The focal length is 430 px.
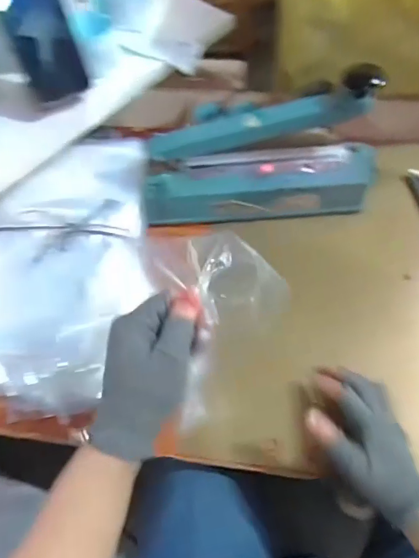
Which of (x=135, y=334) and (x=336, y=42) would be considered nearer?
(x=135, y=334)

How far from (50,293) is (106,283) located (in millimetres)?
67

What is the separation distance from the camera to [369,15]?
528 mm

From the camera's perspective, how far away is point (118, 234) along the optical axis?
0.537m

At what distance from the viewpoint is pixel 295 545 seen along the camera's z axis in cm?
61.5

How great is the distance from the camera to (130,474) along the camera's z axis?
1.027ft

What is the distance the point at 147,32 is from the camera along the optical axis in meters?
0.608

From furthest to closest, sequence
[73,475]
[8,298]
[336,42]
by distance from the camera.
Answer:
1. [336,42]
2. [8,298]
3. [73,475]

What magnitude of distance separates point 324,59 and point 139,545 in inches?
25.66

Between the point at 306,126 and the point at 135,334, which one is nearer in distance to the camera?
the point at 135,334

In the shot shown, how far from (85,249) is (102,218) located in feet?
0.150

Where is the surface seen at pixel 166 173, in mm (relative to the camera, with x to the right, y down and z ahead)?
(-57, -138, 559)

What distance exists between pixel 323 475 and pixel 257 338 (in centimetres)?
22.0

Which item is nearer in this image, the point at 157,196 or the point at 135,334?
the point at 135,334

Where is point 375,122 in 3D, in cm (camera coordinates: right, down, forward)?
(26.7, -25.2, 68.6)

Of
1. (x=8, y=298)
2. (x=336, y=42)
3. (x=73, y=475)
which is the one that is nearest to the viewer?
(x=73, y=475)

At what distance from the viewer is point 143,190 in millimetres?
563

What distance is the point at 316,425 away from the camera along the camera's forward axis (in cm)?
41.1

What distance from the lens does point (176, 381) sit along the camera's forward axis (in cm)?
30.1

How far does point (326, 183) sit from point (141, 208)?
0.248 meters

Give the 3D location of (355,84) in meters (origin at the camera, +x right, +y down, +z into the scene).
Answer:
(0.160, -0.214, 0.467)

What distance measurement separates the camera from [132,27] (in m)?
0.596

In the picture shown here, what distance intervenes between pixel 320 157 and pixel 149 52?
282 millimetres
